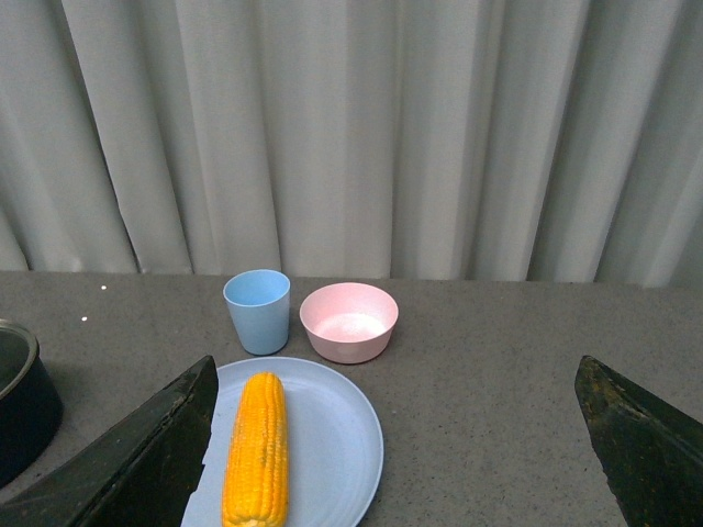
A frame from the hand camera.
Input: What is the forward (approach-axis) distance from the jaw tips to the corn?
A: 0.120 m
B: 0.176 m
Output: A: 0.120 m
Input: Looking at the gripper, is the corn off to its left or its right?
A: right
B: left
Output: B: left
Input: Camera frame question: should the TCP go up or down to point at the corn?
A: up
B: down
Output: B: down
